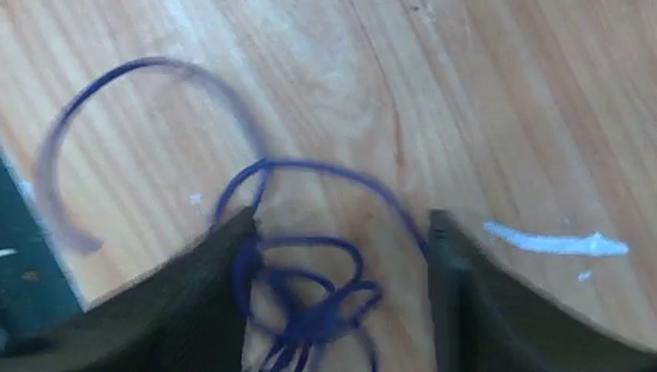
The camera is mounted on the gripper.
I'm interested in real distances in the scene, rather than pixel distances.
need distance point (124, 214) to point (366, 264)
I get 6.0cm.

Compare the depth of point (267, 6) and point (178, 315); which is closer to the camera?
Looks like point (178, 315).

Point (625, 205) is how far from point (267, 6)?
They're about 9.5cm apart.

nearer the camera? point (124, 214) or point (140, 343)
Point (140, 343), it seems.

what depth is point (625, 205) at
Around 15.1cm.

